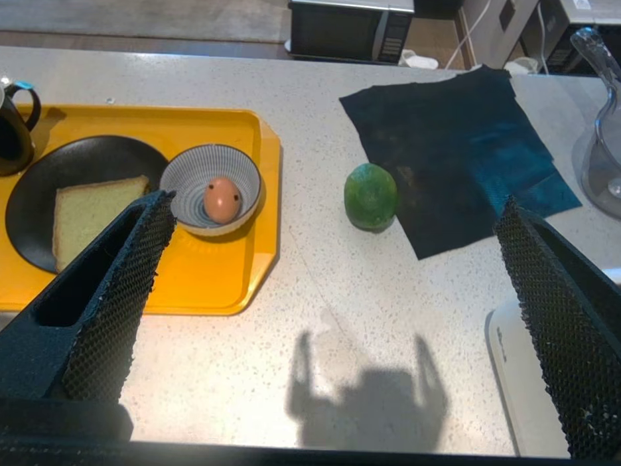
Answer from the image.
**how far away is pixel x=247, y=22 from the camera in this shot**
79.4 in

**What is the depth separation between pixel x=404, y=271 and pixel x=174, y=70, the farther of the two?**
5.6 in

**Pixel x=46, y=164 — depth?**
20.9 in

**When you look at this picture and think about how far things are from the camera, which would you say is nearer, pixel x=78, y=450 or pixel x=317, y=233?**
pixel x=78, y=450

